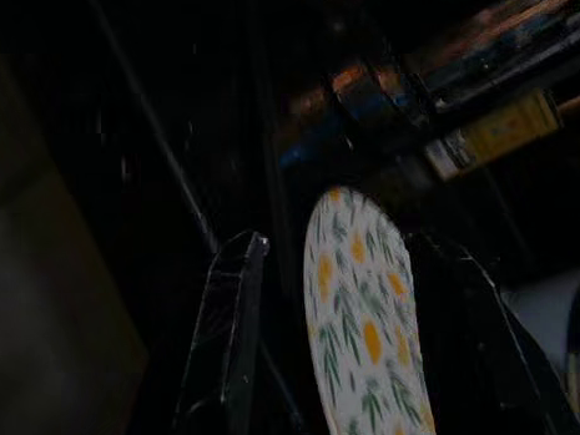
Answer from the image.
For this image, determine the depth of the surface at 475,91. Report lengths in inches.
About 17.2 inches
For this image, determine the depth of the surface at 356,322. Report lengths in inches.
About 9.7 inches
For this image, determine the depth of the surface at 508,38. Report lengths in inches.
About 16.1 inches
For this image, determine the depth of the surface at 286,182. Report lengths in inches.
About 9.2 inches
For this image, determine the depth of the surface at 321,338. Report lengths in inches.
About 8.1 inches
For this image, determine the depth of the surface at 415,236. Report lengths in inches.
About 3.9 inches
